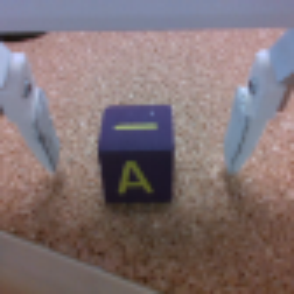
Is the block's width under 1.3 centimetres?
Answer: nope
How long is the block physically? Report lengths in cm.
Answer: 4.5 centimetres
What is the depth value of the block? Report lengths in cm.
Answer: 15.6 centimetres
